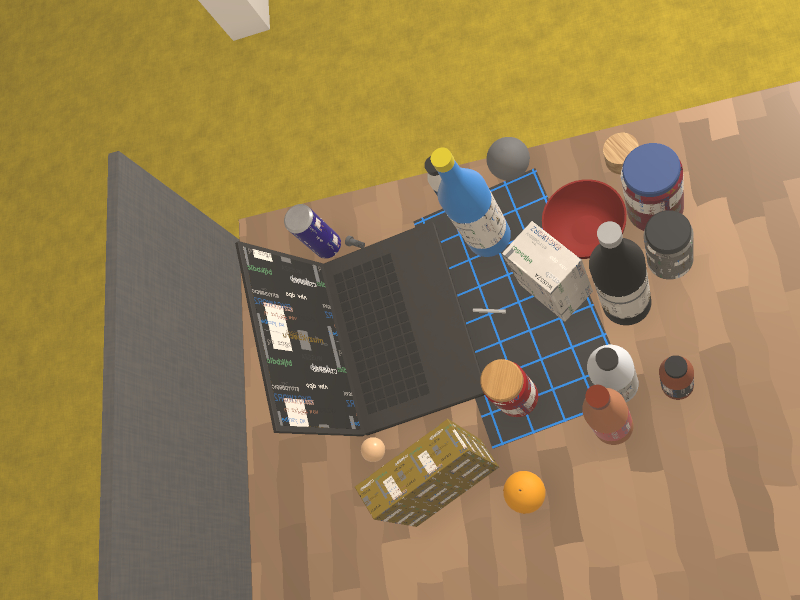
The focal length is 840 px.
> the ball at pixel (508, 158) or the bottle at pixel (613, 370) nearer to camera
The bottle
> The ball at pixel (508, 158) is how far from the jar at pixel (509, 388)? Measure in feet.
1.3 feet
> What's the camera depth reading for the surface at (320, 334)? Measure in feet.
4.6 feet
> Next, the distance between the bottle at pixel (613, 370) and the surface at (320, 334). Measure in feet.
1.6 feet
> camera to the jar at pixel (509, 388) distance pls
Measure in feet.
4.0 feet
> Compared with the surface at (291, 311), is the surface at (273, 137) farther from the camera?
Yes
